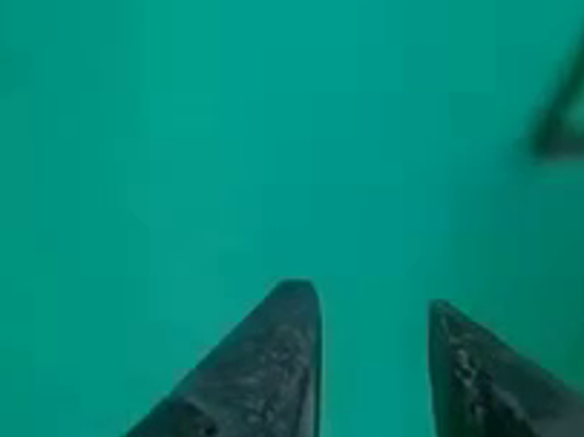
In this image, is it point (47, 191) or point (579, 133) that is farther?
point (579, 133)

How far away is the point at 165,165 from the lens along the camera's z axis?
0.332 metres

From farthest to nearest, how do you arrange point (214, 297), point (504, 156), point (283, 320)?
point (504, 156)
point (214, 297)
point (283, 320)

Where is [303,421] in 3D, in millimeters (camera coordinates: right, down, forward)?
(1, 16, 78)

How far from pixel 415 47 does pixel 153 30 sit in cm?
10.3

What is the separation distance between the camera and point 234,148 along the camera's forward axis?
0.339 m

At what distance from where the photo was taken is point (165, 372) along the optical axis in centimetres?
30.2

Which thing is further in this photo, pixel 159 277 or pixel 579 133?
pixel 579 133

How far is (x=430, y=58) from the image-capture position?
1.204ft

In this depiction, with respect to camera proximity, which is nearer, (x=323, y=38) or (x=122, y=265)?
(x=122, y=265)

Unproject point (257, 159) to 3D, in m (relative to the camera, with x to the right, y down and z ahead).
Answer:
(-0.013, -0.022, 0.338)

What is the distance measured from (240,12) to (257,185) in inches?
2.99

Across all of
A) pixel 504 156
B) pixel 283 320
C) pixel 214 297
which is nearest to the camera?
pixel 283 320

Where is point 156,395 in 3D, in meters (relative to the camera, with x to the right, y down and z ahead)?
(-0.043, 0.055, 0.299)

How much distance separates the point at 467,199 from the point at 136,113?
4.91 inches

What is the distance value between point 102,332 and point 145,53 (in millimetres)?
110

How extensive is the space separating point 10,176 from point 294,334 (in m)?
0.254

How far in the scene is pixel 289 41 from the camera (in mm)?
361

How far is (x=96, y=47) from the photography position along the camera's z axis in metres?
0.349

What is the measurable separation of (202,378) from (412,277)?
252 millimetres

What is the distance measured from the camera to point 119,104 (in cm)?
34.0

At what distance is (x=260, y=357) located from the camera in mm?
84

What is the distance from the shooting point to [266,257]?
323 millimetres
